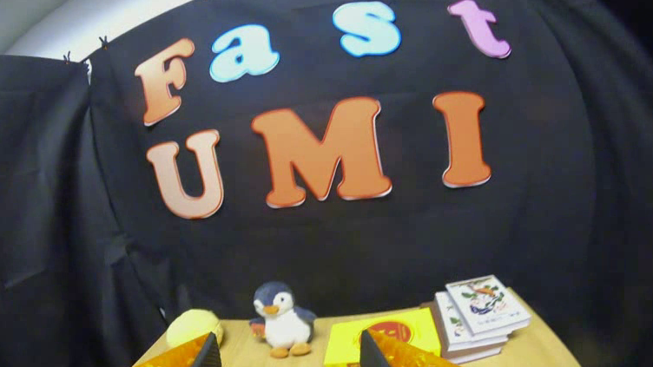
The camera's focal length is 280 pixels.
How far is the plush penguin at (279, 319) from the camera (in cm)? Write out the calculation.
Actual span ≈ 13.4 cm
Opposite edges: (260, 317), (313, 325)
Apparent span = √((313 - 260)² + (325 - 317)²) = 54 px
Distance = focal length · actual span / apparent span = 280 · 13.4 / 54 = 69.5 cm
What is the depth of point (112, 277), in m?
0.996
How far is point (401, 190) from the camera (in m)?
0.722
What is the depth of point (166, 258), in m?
1.076
